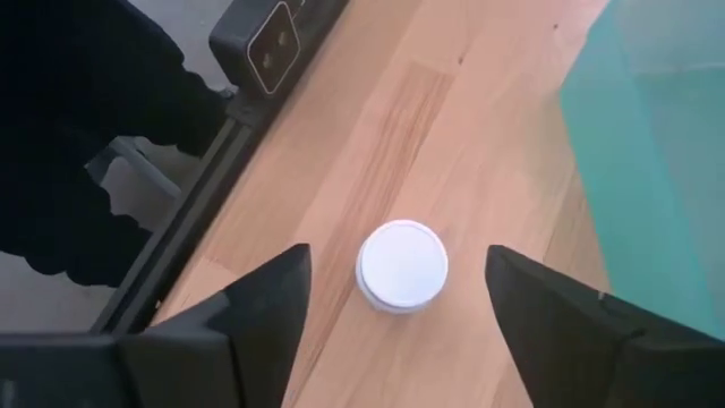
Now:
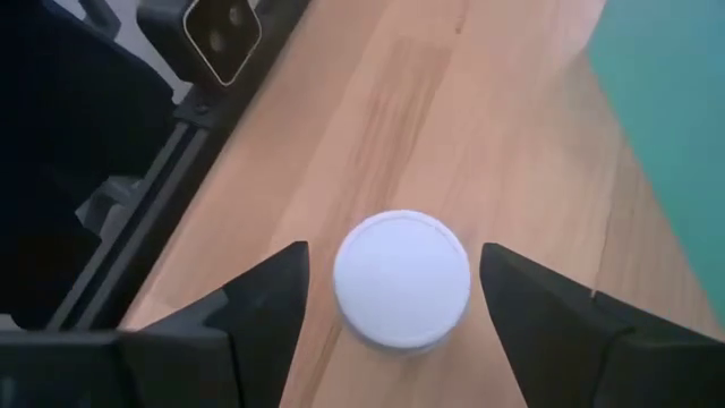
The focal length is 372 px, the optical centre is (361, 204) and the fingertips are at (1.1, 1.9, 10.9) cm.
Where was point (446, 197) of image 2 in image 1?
[435, 204]
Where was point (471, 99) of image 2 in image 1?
[465, 122]
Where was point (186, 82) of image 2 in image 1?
[234, 85]
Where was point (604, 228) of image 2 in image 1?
[549, 237]
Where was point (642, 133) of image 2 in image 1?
[588, 164]
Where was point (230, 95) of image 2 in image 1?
[270, 99]
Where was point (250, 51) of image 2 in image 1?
[290, 65]
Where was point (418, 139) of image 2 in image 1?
[419, 153]
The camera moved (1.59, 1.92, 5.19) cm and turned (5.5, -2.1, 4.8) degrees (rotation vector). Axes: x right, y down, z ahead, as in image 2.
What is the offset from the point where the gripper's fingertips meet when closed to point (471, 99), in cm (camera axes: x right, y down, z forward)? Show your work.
Match in image 1: (465, 122)
Lens distortion: small
With the camera's turn undone = (465, 122) rotated by (-5.5, 2.1, -4.8) degrees = (472, 149)
Disparity in y = 149 - 99 = 50 px
Pixels from centre = 149 - 204 = -55 px
Depth = (focal length * move down - pixels from centre * move ahead) / disparity = (372 * 1.92 - (-55) * 5.19) / 50 = (714.24 - (-285.45)) / 50 = 999.69 / 50 = 20.0 cm
Right of the camera = (x - centre x) * depth / focal length = (471 - 361) * 20.0 / 372 = 5.9 cm
Down from the camera = (y - centre y) * depth / focal length = (99 - 204) * 20.0 / 372 = -5.6 cm
Offset = (right, down, depth) - fingertips = (5.9, -5.6, 20.0) - (1.1, 1.9, 10.9) = (4.8, -7.5, 9.1) cm
Between the fingers? no
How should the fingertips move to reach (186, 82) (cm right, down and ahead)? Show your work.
Match in image 1: (234, 85)
Lens distortion: small
With the camera's turn undone = (234, 85) rotated by (-5.5, 2.1, -4.8) degrees = (244, 134)
Disparity in x = 244 - 186 = 58 px
Pixels from centre = 244 - 361 = -117 px
Depth = (focal length * move right - pixels from centre * move ahead) / disparity = (372 * 1.59 - (-117) * 5.19) / 58 = (591.48 - (-607.23)) / 58 = 1198.71 / 58 = 20.7 cm
Right of the camera = (x - centre x) * depth / focal length = (186 - 361) * 20.7 / 372 = -9.7 cm
Down from the camera = (y - centre y) * depth / focal length = (82 - 204) * 20.7 / 372 = -6.8 cm
Offset = (right, down, depth) - fingertips = (-9.7, -6.8, 20.7) - (1.1, 1.9, 10.9) = (-10.8, -8.7, 9.8) cm
Between the fingers? no
